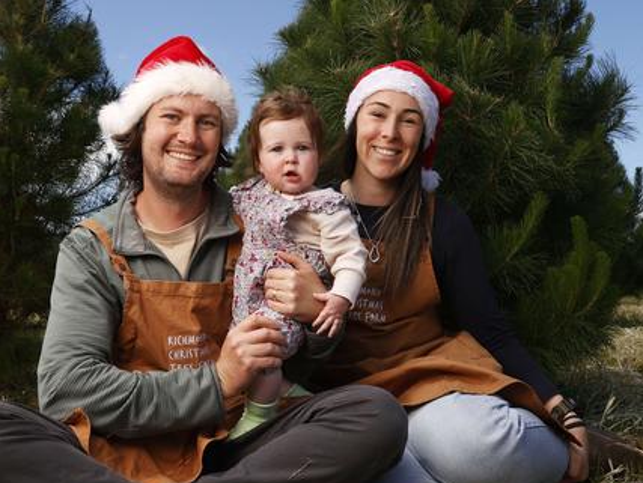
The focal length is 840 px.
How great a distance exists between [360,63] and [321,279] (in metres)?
1.23

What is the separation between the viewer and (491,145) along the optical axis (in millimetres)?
3420

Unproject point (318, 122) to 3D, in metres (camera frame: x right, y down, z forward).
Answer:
(-0.01, -0.37, 2.67)

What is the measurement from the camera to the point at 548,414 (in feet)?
8.96

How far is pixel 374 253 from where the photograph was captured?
9.24ft

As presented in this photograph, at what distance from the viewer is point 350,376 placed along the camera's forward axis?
2.85m

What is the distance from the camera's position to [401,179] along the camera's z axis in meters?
3.01

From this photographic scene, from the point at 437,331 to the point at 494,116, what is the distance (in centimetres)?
99

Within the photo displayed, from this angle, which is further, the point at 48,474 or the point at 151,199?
the point at 151,199

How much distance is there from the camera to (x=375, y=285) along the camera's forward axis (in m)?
2.85

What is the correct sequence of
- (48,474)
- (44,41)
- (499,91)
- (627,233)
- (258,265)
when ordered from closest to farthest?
(48,474)
(258,265)
(499,91)
(627,233)
(44,41)

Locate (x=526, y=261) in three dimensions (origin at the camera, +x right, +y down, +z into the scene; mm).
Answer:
(820, 79, 3446)

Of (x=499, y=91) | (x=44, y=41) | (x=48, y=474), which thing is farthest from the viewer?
(x=44, y=41)

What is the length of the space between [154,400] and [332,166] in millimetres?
1206

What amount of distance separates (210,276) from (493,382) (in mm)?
958

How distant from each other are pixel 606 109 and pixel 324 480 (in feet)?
8.15

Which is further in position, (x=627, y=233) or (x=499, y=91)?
(x=627, y=233)

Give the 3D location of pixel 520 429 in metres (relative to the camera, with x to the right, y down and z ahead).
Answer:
(0.59, 0.56, 2.56)

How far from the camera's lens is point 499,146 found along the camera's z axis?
3.39m

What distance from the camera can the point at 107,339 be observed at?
8.07 ft

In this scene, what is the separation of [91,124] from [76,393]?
112 inches

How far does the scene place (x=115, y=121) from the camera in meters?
2.87

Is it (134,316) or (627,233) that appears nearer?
(134,316)
